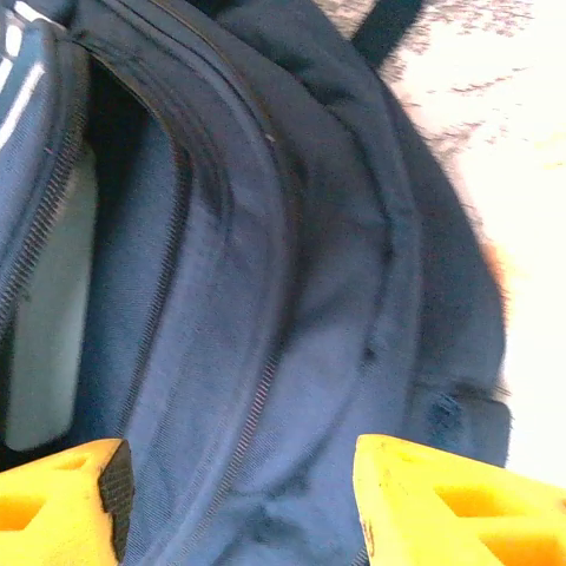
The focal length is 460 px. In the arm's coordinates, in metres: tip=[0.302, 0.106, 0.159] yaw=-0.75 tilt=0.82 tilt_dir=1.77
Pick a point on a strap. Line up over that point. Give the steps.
Strap: at (390, 18)
Where the gripper would land: (404, 382)
Error right in the image ~ -0.023 m
Error up in the image ~ 0.159 m
Image right, in the arm's axes = (cos(yaw), sin(yaw)) = (cos(-0.75), sin(-0.75)) = (0.732, -0.682)
Image up, in the arm's axes = (-sin(yaw), cos(yaw)) = (0.682, 0.732)
Move = error right * image right + error up * image up = -0.023 * (0.732, -0.682) + 0.159 * (0.682, 0.732) = (0.092, 0.132) m
Target = tip + move = (0.302, 0.106) + (0.092, 0.132) = (0.394, 0.238) m
Distance to move = sqrt(0.092**2 + 0.132**2) = 0.161 m
Lined up already (within 0.02 m)? 0.161 >= 0.02, so no
